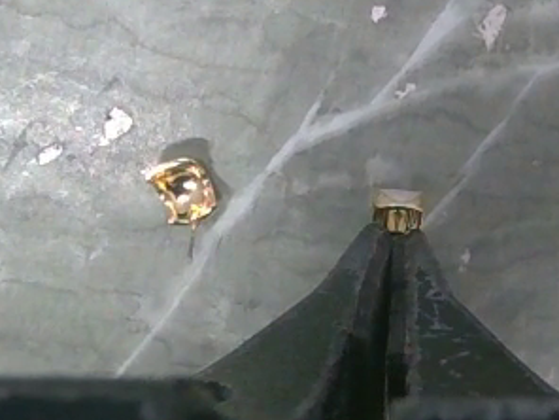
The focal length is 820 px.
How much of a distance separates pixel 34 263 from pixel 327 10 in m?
0.071

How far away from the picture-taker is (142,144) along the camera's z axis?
0.149m

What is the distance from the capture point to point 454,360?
8.5 cm

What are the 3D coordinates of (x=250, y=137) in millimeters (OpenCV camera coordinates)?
(-5, -13, 147)

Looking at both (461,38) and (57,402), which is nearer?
(57,402)

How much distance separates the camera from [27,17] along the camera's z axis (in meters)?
0.142

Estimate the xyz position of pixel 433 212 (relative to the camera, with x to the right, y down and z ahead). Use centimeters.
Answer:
(2.9, 0.1, 15.1)

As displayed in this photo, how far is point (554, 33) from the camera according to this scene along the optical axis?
13.5 cm

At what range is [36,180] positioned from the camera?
0.153m

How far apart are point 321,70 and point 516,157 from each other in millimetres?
39

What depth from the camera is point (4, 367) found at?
0.170 metres

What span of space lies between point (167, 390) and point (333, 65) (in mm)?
110

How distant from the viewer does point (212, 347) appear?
0.543ft

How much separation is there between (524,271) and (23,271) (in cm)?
9.3

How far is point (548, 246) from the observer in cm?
15.2

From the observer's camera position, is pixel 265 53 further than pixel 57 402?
Yes

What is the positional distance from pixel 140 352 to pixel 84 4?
0.067 meters

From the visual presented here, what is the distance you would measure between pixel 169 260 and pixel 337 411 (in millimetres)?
91

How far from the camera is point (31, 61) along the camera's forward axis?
14.5 centimetres

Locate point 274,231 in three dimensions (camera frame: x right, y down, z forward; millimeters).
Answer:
(0, 4, 155)
